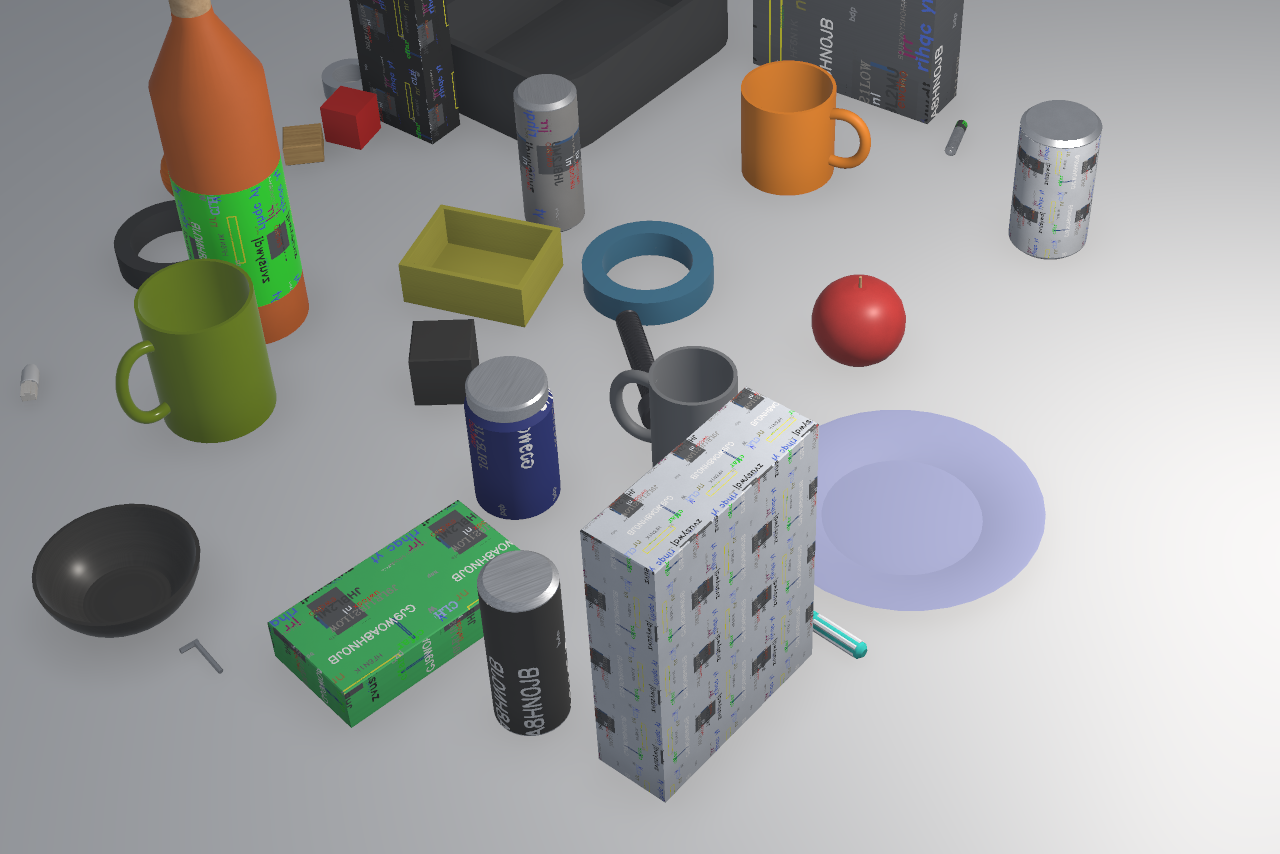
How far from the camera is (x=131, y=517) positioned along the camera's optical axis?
4.943 feet

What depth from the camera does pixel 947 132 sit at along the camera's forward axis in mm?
1875

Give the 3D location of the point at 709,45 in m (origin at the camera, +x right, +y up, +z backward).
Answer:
(0.067, 0.366, -1.968)

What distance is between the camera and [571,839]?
132.4 centimetres

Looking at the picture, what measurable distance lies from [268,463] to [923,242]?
58.7cm

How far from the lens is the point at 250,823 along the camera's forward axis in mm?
1342

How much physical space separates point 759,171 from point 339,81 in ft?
1.43

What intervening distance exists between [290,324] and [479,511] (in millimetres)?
272

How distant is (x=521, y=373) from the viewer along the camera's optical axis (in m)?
1.48

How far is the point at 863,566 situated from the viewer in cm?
148.2

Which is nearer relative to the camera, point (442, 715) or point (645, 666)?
point (645, 666)

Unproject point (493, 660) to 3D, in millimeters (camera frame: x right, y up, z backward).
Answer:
(-96, -153, -1341)

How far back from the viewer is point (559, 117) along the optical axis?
1704mm

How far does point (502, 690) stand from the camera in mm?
1356

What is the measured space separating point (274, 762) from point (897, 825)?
1.365ft

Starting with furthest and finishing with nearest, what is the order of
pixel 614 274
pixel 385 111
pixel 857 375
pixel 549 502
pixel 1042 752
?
pixel 385 111 > pixel 614 274 > pixel 857 375 > pixel 549 502 > pixel 1042 752

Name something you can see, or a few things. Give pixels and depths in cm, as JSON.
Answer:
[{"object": "bottle", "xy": [227, 160], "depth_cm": 156.7}]

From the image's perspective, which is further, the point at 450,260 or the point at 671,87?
the point at 671,87
